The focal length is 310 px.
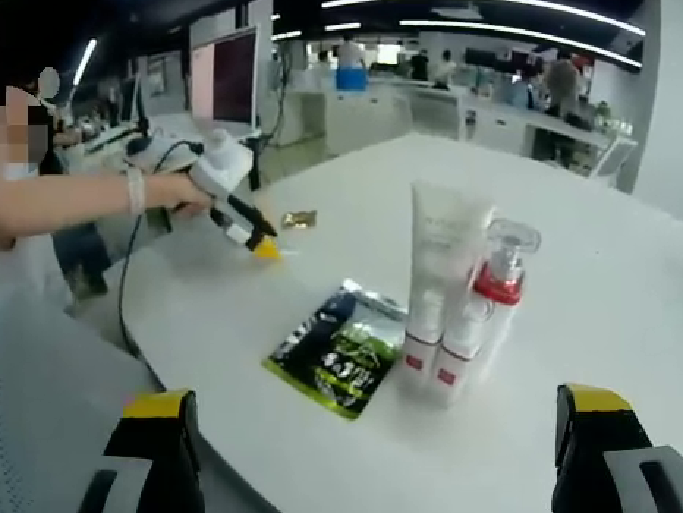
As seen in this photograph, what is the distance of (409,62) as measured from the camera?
13.079 feet

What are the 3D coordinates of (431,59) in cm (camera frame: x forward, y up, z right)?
(393.0, 303.4, 129.4)

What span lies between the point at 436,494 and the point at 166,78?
5.119 m

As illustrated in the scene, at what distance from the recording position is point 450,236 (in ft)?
0.691

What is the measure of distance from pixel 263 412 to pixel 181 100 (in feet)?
15.949

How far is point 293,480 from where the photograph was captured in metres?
0.203

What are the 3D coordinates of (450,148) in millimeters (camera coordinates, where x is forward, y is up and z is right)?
(991, 378, 373)

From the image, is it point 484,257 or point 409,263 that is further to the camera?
point 409,263

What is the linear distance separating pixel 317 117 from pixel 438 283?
11.955 feet

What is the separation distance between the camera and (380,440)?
0.758 feet

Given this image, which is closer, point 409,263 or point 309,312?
point 309,312

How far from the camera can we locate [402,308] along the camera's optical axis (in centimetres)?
36.2

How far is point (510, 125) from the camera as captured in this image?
190.4 cm

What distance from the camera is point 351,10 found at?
3812 millimetres

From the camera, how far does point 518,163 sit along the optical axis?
35.05 inches

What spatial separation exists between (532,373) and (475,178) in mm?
601

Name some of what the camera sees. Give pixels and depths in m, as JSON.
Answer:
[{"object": "green-black packet", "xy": [337, 352], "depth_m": 0.314}, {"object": "white tube", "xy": [440, 288], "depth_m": 0.216}]

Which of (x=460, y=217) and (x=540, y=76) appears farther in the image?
(x=540, y=76)
